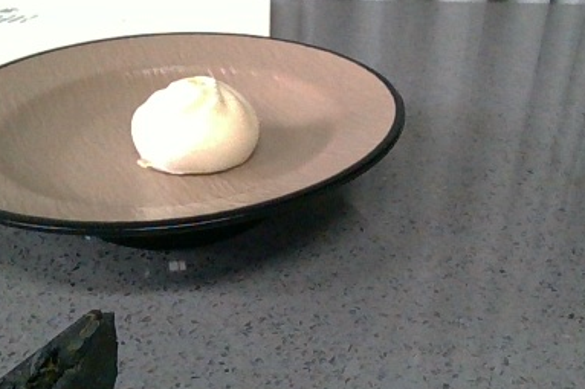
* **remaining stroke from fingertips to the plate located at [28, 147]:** 18.5 centimeters.
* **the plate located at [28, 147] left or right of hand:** Left.
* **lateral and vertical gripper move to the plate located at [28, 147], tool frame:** Left: 13.9 centimeters / down: 5.6 centimeters.
